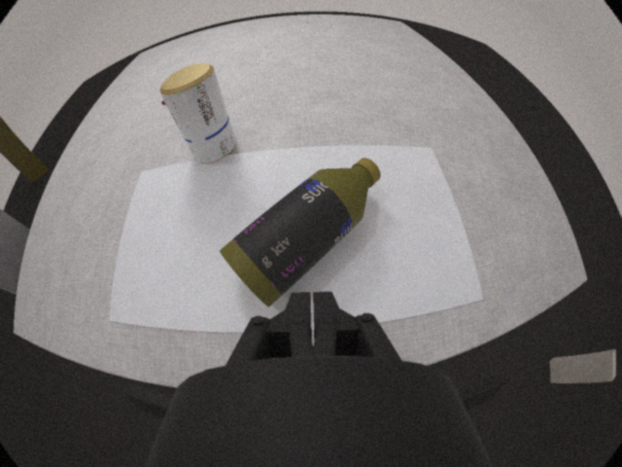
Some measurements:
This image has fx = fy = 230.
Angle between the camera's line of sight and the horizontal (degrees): 66°
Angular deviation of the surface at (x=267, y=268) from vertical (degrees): 59°
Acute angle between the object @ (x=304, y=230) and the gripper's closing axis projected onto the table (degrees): 43°
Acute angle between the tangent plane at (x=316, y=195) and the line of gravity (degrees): 87°
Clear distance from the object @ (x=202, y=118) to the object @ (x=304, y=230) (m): 0.128 meters
